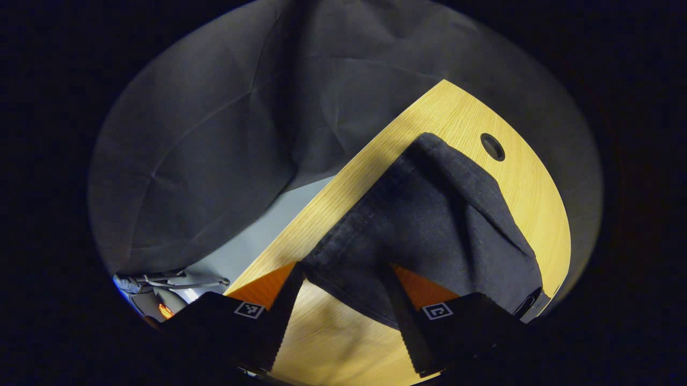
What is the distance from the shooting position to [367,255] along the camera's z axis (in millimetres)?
143

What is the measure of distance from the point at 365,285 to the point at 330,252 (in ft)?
0.153

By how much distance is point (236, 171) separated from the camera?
0.393 metres

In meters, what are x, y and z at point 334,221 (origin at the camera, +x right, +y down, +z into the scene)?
(-0.008, 0.026, 0.153)

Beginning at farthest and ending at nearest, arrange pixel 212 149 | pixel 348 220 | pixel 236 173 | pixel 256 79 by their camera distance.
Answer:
pixel 236 173, pixel 212 149, pixel 256 79, pixel 348 220

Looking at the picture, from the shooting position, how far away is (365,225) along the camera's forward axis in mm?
152

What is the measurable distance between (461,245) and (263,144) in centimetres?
44.9

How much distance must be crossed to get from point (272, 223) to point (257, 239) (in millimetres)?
139

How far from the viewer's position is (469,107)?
8.24 inches

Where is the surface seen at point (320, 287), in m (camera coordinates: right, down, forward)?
(-0.020, 0.092, 0.132)

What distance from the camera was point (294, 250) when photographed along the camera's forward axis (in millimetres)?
145

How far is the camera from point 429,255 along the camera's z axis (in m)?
0.142

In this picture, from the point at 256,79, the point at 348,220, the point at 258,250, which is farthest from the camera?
the point at 258,250

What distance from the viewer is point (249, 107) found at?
0.262 m

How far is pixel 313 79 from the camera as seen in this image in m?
0.295

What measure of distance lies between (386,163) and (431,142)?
69mm

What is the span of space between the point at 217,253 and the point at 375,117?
1142 millimetres

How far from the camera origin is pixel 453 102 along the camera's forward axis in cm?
20.9

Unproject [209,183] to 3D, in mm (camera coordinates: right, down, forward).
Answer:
(-352, -40, 354)

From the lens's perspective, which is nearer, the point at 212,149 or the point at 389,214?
the point at 389,214

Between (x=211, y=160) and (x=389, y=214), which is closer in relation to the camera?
(x=389, y=214)

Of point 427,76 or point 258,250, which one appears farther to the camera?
point 258,250
